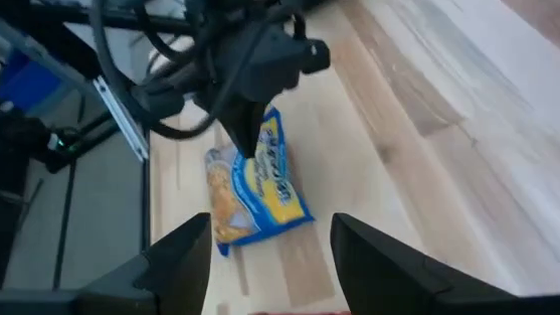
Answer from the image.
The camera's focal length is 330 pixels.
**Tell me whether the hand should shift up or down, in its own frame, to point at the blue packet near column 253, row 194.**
Down.

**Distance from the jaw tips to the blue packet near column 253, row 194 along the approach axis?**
About 23.1 cm.

